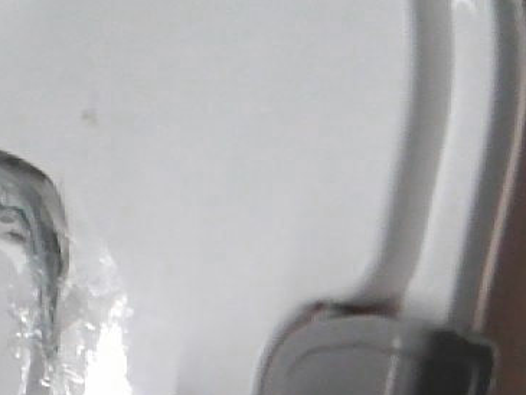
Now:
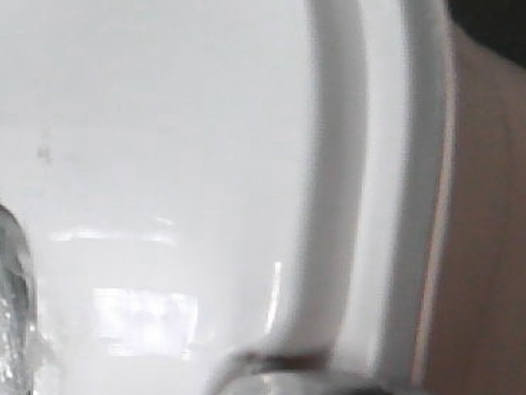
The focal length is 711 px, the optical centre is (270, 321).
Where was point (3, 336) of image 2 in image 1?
[34, 293]
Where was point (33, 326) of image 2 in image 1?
[69, 282]
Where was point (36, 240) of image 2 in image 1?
[74, 199]
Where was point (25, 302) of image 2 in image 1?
[57, 260]
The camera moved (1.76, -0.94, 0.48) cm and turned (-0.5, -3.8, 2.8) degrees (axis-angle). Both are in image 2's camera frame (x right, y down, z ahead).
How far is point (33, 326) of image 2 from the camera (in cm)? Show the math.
Same point in image 1: (69, 282)
Lens distortion: small
Corrected for the turn = (69, 282) rotated by (0.5, 3.8, -2.8) degrees = (117, 285)
Disparity in x = 117 - 33 = 84 px
Pixels from centre = 117 - 270 = -153 px
Depth = (focal length * move right - pixels from centre * move ahead) / disparity = (711 * 1.76 - (-153) * 0.48) / 84 = (1251.36 - (-73.44)) / 84 = 1324.8 / 84 = 15.8 cm
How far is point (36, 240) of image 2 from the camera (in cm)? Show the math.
Same point in image 1: (74, 199)
Lens distortion: small
Corrected for the turn = (74, 199) rotated by (0.5, 3.8, -2.8) degrees = (118, 203)
Disparity in x = 118 - 36 = 82 px
Pixels from centre = 118 - 270 = -152 px
Depth = (focal length * move right - pixels from centre * move ahead) / disparity = (711 * 1.76 - (-152) * 0.48) / 82 = (1251.36 - (-72.96)) / 82 = 1324.32 / 82 = 16.2 cm
